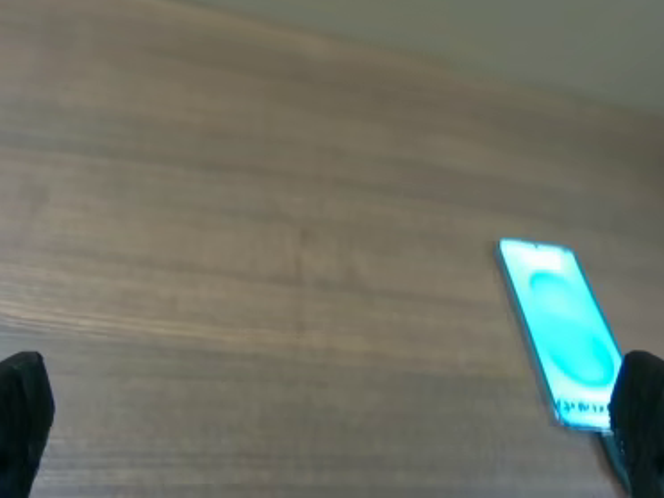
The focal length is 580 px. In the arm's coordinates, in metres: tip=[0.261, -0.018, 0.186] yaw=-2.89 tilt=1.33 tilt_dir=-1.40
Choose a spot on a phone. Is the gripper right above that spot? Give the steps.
Phone: at (559, 311)
Where the gripper would land: below the image
Offset right in the image: about 0.230 m
Offset up in the image: about 0.202 m
Image right, in the arm's axes = (cos(yaw), sin(yaw)) = (cos(-2.89), sin(-2.89)) = (-0.969, -0.249)
Image up, in the arm's axes = (-sin(yaw), cos(yaw)) = (0.249, -0.969)
Move = offset right * image right + offset up * image up = 0.230 * (-0.969, -0.249) + 0.202 * (0.249, -0.969) = (-0.173, -0.253) m
New position = tip + move = (0.261, -0.018) + (-0.173, -0.253) = (0.088, -0.271) m
Length of the move = sqrt((-0.173)^2 + (-0.253)^2) = 0.306 m
Lined up (within 0.02 m)? 0.306 >= 0.02, so no
